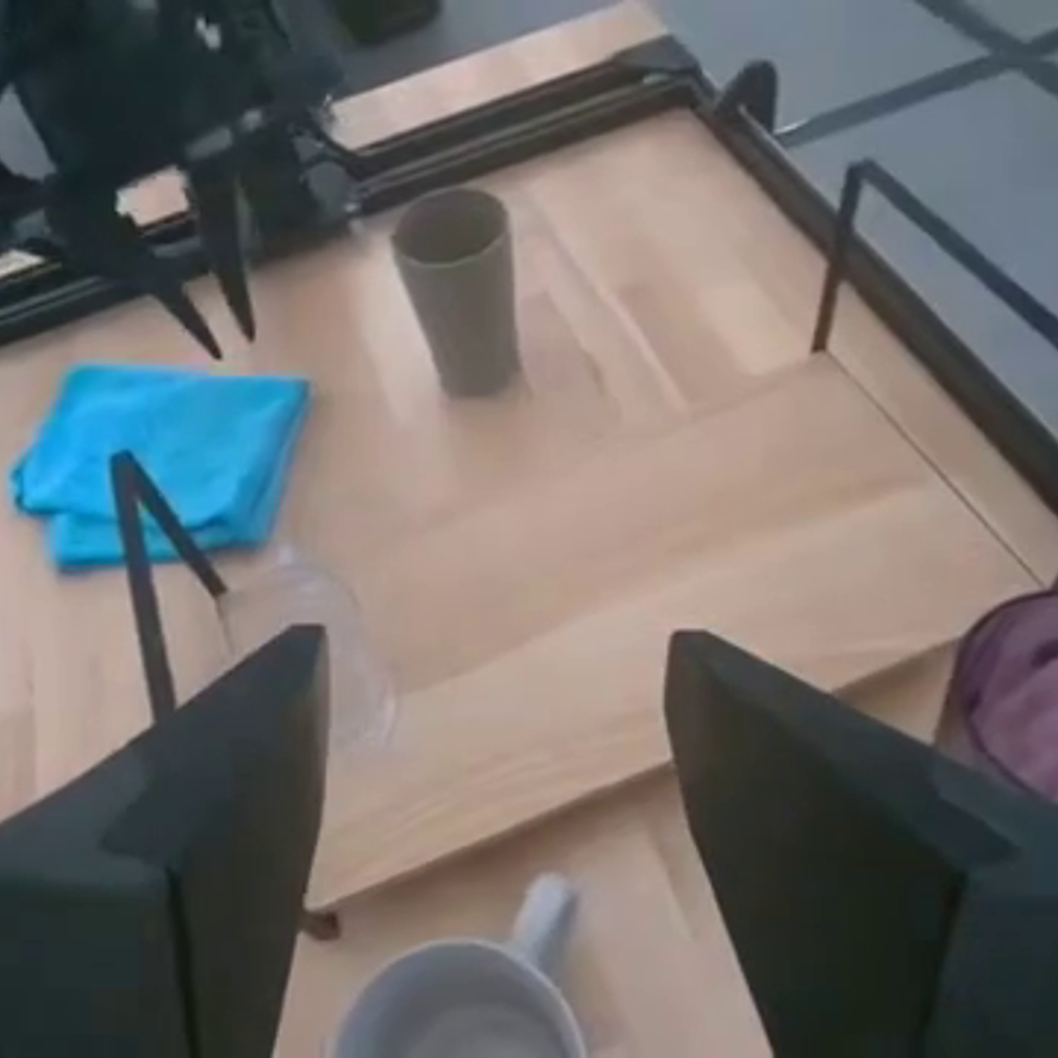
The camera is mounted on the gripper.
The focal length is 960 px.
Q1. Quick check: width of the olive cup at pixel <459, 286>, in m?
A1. 0.065m.

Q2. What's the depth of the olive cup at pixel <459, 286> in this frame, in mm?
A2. 590mm.

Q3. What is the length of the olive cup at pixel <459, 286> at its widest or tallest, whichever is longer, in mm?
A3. 138mm.

